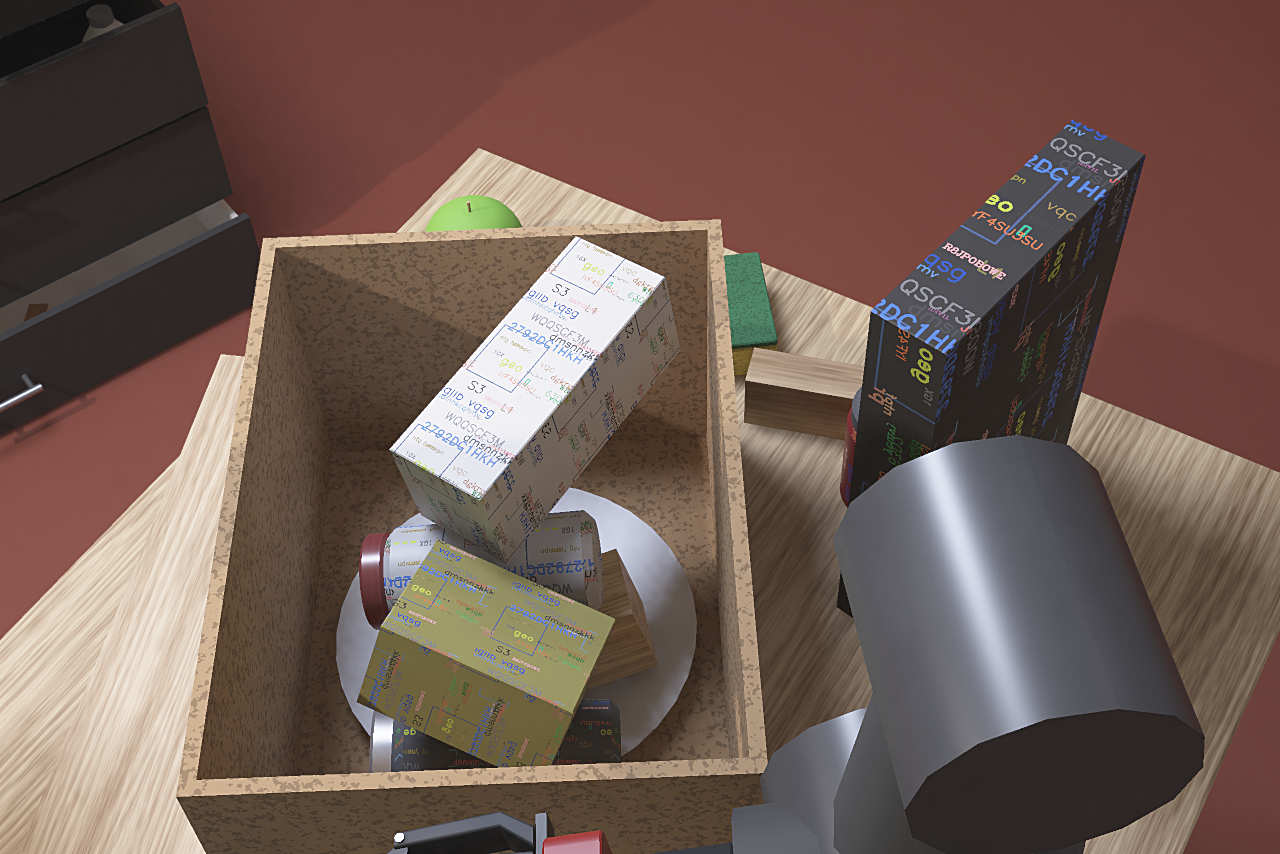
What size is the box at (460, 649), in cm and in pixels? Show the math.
Actual size ≈ 11.6 cm
Edges: (387, 616), (579, 703)
Apparent size = √((579 − 387)² + (703 − 616)²) = 211 px
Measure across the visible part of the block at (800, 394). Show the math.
Actual size ≈ 5.9 cm
Edges: (795, 431), (807, 357)
Apparent size = √((807 − 795)² + (431 − 357)²) = 75 px
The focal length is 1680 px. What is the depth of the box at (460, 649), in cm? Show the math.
Distance from the camera = focal length × actual size ÷ apparent size = 1680 × 11.6 ÷ 211 = 92.4 cm
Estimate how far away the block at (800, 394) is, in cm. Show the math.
Distance from the camera = focal length × actual size ÷ apparent size = 1680 × 5.9 ÷ 75 = 132.2 cm
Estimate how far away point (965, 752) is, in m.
0.558
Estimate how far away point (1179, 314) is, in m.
2.298
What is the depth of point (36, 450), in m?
2.203
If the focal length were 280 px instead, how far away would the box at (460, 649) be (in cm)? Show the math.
Distance from the camera = focal length × actual size ÷ apparent size = 280 × 11.6 ÷ 211 = 15.4 cm
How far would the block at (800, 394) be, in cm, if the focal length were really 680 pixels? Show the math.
Distance from the camera = focal length × actual size ÷ apparent size = 680 × 5.9 ÷ 75 = 53.5 cm
